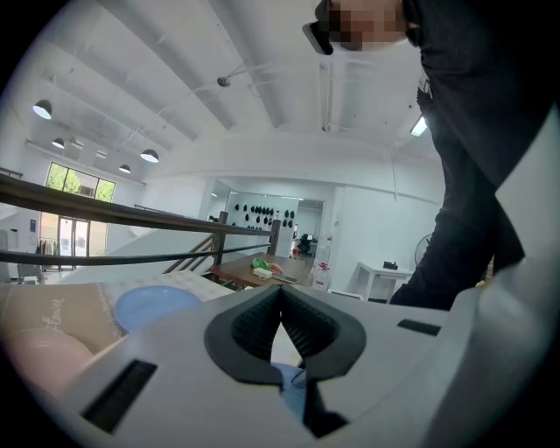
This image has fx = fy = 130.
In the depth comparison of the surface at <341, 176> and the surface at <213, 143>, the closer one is the surface at <341, 176>.
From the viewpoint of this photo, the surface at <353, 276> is 2.17 m away.
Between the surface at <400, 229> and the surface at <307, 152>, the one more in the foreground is the surface at <400, 229>.
